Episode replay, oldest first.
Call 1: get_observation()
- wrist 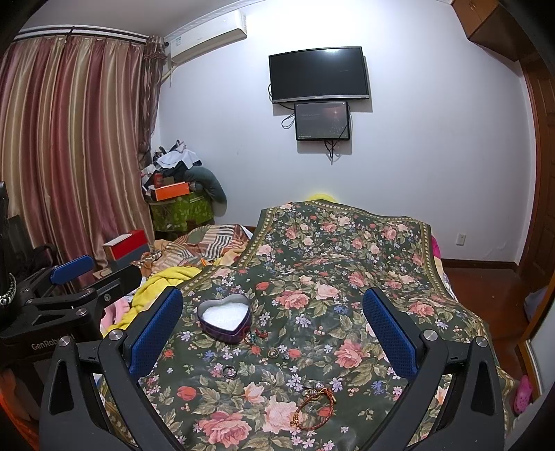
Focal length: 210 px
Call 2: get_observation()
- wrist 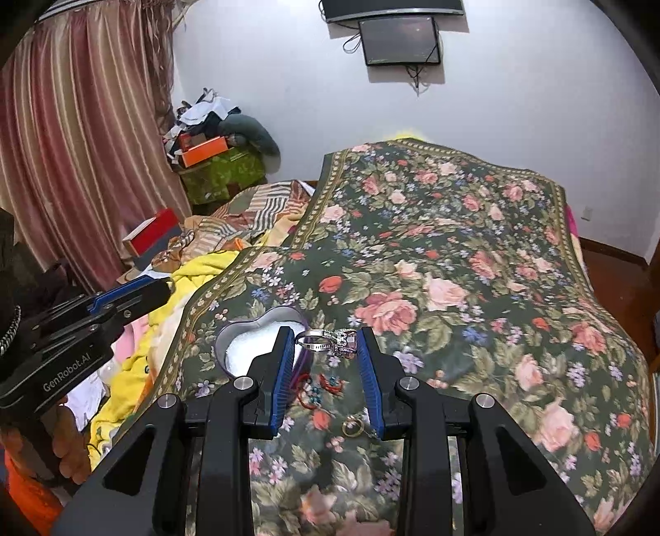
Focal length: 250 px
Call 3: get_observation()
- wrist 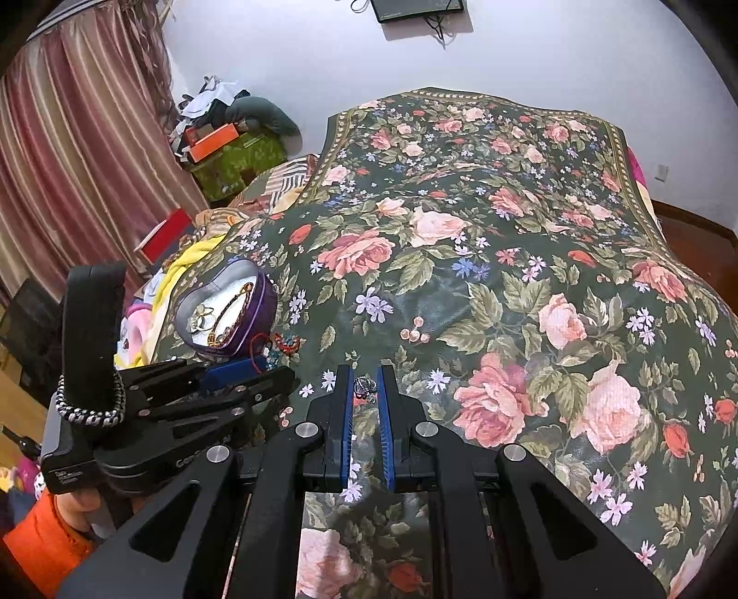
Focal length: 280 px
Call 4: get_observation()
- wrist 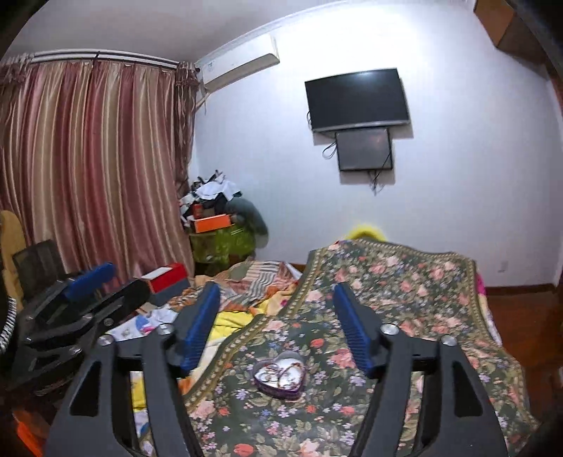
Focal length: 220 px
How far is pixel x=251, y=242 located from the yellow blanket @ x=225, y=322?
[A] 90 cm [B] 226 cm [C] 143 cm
C
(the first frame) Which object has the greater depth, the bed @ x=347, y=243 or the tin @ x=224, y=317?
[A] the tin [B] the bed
B
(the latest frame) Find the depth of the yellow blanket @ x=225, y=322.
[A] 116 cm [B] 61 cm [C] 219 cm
B
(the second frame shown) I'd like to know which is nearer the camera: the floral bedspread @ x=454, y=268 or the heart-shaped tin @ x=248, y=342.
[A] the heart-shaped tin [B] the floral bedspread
A
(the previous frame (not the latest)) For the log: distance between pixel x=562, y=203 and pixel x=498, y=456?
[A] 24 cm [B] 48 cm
B
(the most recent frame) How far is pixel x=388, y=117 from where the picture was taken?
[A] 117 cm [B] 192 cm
A
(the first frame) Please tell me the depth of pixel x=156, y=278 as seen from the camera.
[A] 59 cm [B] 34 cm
A
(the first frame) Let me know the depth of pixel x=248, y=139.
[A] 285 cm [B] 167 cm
B
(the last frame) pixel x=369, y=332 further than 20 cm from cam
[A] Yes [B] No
B
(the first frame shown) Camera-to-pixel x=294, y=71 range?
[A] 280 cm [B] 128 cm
B
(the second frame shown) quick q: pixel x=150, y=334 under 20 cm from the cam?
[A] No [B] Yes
A
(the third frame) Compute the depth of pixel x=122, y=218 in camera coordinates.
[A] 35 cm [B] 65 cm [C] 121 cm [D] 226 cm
C
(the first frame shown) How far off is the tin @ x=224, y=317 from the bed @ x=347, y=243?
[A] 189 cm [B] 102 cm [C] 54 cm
C
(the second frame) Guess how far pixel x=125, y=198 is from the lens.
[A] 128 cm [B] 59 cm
A
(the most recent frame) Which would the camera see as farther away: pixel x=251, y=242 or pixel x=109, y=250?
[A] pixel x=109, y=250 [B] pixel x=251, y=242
B
